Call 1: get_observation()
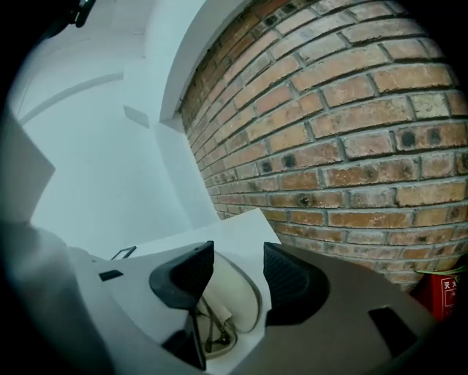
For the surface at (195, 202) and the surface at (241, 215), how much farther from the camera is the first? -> 0.289 m.
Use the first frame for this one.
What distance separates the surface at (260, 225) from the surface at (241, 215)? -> 0.120 m.
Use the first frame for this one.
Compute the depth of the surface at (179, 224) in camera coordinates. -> 0.706 m.
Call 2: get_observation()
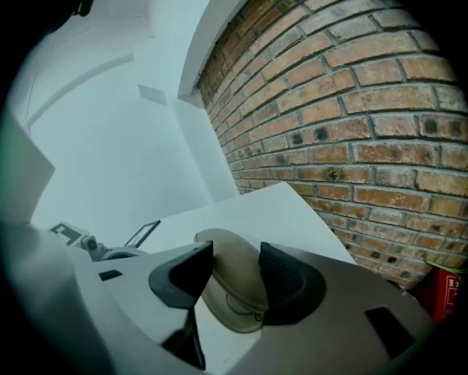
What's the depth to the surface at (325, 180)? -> 0.290 m.
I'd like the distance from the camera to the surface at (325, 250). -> 0.132 m.
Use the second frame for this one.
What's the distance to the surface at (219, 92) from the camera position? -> 0.460 m.
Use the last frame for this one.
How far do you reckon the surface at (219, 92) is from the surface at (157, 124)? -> 0.492 m.
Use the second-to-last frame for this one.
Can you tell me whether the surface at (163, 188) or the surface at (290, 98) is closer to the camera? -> The surface at (290, 98).
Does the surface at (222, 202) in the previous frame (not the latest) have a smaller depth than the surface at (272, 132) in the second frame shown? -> No.
